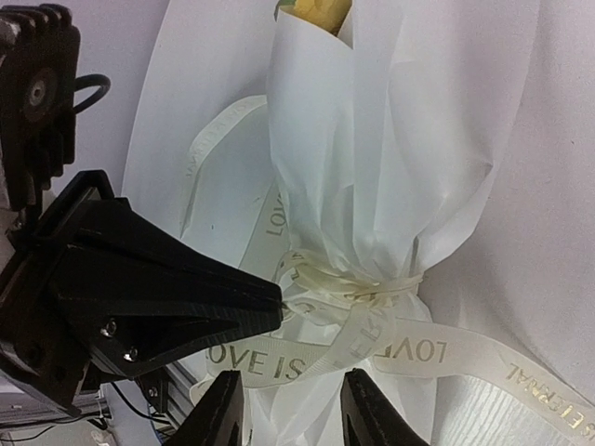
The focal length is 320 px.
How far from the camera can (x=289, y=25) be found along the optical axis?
125 millimetres

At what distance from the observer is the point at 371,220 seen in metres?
0.117

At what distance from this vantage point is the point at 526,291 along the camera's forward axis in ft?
0.435

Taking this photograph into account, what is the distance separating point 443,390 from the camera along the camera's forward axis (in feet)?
0.512

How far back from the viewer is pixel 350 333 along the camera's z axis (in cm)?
11.4

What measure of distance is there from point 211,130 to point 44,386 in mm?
282

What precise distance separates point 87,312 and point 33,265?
27 mm

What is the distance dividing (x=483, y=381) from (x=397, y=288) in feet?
0.292

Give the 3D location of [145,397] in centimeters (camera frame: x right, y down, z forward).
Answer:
(-20.2, 24.1, 36.9)

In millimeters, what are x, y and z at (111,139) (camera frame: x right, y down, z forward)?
(-315, -147, 489)

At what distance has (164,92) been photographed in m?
0.417

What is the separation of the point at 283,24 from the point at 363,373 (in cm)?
14.5

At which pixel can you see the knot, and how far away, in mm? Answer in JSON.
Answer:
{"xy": [353, 288], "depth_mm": 129}

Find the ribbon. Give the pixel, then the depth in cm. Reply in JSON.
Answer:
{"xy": [446, 353], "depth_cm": 12.7}

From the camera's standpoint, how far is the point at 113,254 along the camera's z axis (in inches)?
3.86

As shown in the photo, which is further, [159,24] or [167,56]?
[159,24]

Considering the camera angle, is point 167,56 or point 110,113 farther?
point 110,113

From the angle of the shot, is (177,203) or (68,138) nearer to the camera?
(68,138)

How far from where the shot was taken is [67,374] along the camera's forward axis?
0.089m
